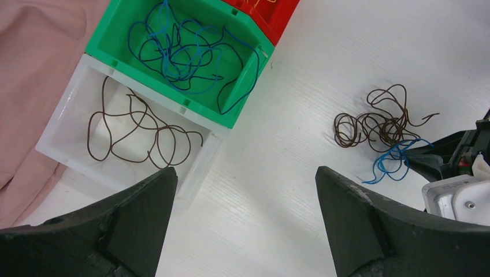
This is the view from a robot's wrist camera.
Input: Of the right or left border of the picture, which does the pink cloth at (x=46, y=26) sit away from?
A) left B) right
Output: B) right
Input: If you had to point to where the white bin at (x=62, y=143) is, would you point right or left of centre?
A) left B) right
Output: A) left
